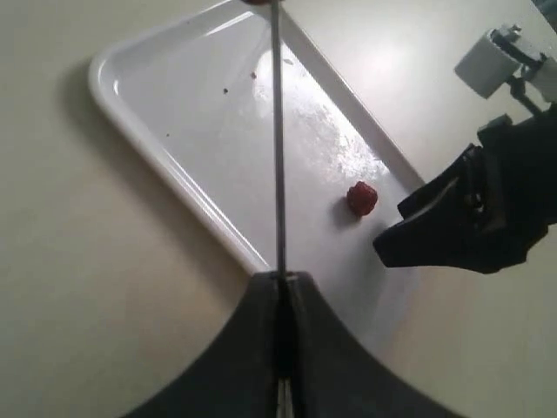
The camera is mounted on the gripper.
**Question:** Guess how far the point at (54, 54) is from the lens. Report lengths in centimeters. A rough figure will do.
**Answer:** 25 cm.

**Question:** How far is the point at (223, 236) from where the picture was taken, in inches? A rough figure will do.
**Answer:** 10 in.

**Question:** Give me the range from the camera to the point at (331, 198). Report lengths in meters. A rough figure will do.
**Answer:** 0.33 m.

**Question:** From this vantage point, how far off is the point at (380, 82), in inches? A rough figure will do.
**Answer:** 17 in.

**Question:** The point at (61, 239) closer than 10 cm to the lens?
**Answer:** No.

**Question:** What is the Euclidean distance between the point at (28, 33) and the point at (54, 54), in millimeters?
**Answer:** 17 mm.

